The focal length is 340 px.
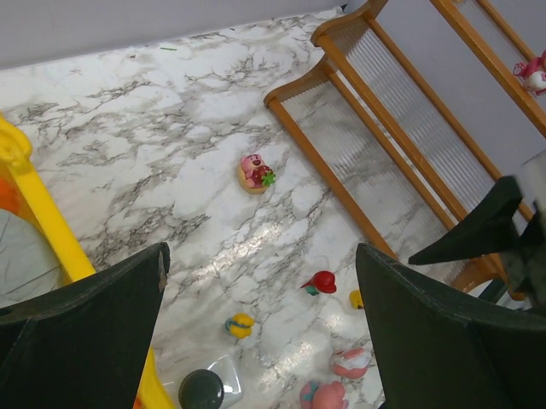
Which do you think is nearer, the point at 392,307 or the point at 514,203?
the point at 392,307

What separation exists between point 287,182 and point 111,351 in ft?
1.629

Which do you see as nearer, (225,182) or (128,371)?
(128,371)

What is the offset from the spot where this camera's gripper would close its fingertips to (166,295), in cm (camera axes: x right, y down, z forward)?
(-14.0, 9.9, 30.1)

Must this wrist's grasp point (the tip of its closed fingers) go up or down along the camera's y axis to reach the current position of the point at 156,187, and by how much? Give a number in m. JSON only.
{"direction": "up", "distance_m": 0.050}

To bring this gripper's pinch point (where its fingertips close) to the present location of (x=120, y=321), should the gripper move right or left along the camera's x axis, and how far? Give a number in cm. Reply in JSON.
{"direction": "left", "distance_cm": 4.2}

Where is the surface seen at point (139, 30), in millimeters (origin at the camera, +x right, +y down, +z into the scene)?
(-229, -300, 557)

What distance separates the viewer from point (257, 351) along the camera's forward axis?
1.527ft

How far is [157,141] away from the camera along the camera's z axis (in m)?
0.524

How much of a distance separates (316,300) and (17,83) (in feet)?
1.803

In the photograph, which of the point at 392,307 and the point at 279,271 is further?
the point at 279,271

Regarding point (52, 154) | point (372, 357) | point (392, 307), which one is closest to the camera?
point (392, 307)

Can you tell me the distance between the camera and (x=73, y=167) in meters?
0.466

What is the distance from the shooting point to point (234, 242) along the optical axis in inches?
20.05

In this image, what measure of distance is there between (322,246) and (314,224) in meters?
0.040

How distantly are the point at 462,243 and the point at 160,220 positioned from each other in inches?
15.05

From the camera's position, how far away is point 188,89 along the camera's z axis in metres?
0.578

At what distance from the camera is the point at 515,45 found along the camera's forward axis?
43.4 cm

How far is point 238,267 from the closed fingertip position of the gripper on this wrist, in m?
0.359

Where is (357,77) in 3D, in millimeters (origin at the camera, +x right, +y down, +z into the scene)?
(123, -197, 502)

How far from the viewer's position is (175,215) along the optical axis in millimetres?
493

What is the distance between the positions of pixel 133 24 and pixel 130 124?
17.3cm

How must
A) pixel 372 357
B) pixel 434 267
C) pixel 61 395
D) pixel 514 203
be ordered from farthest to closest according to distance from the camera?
pixel 434 267 > pixel 372 357 > pixel 514 203 > pixel 61 395

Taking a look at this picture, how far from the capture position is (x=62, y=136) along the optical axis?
0.475 m

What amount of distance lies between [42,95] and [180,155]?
214mm

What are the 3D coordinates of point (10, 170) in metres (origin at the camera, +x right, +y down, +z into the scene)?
(-0.179, -0.026, 0.223)

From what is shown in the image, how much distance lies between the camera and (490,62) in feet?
1.277
